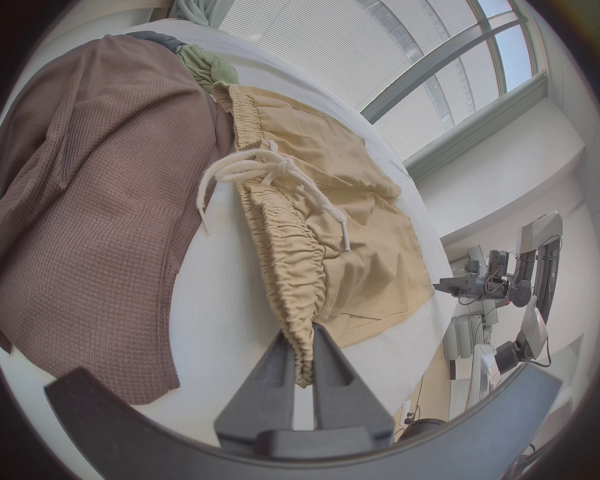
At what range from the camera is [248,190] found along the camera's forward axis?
0.113m

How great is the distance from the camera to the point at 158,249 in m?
0.072

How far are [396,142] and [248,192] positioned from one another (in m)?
1.840

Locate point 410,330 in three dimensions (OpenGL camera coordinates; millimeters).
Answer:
(189, -154, -221)

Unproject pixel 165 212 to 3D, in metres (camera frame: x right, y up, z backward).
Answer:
(-0.086, 0.017, -0.084)

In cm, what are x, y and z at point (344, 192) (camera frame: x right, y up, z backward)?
(6.0, 6.4, -20.6)

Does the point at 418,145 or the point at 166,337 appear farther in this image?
the point at 418,145

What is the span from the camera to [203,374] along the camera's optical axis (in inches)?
2.78

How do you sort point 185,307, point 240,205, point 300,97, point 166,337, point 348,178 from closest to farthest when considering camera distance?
point 166,337 < point 185,307 < point 240,205 < point 348,178 < point 300,97

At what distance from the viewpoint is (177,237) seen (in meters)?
0.091

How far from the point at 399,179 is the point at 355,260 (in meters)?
0.741

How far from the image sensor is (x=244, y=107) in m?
0.142

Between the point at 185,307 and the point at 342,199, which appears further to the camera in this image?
the point at 342,199

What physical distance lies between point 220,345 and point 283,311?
5.5 centimetres

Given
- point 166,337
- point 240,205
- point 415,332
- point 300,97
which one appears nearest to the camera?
point 166,337

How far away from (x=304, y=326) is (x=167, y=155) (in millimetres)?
144

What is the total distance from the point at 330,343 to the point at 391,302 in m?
0.186

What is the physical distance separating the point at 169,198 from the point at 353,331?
0.199 m

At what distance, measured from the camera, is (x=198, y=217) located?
0.362ft

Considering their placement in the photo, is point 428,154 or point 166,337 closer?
point 166,337

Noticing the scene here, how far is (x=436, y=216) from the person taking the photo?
152.6 centimetres

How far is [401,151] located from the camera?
4.640 ft

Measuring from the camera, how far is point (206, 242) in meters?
0.108
